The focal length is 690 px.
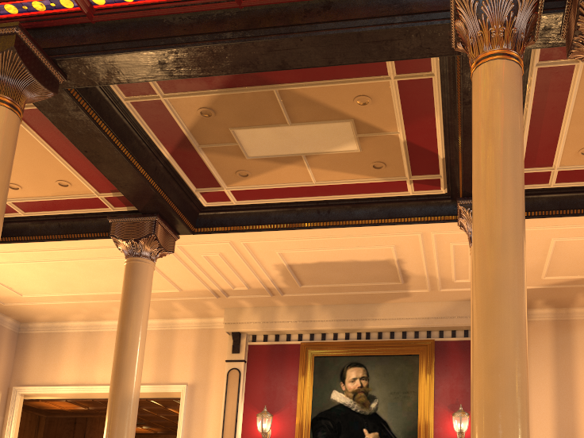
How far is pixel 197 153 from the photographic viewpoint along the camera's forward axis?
8153 mm

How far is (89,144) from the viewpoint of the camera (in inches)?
297

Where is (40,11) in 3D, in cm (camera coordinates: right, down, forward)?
(-204, -161, 634)

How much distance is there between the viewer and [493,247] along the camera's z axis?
174 inches

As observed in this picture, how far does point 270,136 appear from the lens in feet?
25.3

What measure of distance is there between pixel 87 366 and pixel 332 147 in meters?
8.67

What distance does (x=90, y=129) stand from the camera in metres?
7.30

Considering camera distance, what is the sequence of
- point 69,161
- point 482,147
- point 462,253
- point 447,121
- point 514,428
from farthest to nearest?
point 462,253 → point 69,161 → point 447,121 → point 482,147 → point 514,428

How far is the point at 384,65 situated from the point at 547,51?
1.42 meters

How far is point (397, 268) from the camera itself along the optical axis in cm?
1096

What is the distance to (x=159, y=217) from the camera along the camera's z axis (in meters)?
8.88

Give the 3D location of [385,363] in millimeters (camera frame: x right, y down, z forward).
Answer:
(1722, 2618, 12416)

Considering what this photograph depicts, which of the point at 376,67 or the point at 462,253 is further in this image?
the point at 462,253

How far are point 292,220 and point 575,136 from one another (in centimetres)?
352

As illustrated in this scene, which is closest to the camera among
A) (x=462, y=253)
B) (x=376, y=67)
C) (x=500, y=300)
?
(x=500, y=300)

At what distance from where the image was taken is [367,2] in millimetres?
5772

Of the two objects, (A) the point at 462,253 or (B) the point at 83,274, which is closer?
(A) the point at 462,253

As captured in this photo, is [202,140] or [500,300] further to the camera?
[202,140]

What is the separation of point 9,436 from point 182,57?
34.8ft

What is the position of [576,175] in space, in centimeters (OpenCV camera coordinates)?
(325, -51, 796)

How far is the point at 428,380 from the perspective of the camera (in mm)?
12029

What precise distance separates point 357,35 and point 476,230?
2.03 metres

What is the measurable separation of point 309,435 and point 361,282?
3.01m
